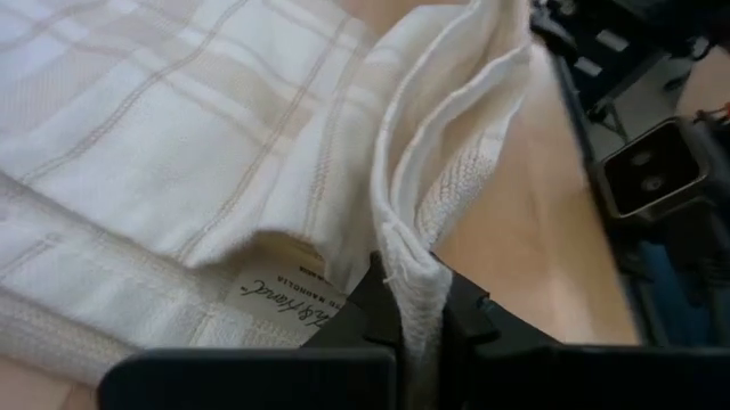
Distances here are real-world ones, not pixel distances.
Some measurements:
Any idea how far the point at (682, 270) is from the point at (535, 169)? I get 8.0 cm.
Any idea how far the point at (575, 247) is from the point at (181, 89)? I get 18.3 cm.
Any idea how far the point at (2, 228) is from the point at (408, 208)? I get 10.0 cm.
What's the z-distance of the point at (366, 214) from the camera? Depth: 11.1 cm.
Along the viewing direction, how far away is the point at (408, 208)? 10.1 cm or so.
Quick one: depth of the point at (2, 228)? The point at (2, 228) sits about 8.8 cm away.
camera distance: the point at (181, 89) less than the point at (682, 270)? Yes
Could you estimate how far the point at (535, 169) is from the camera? The point at (535, 169) sits about 20.3 cm away.
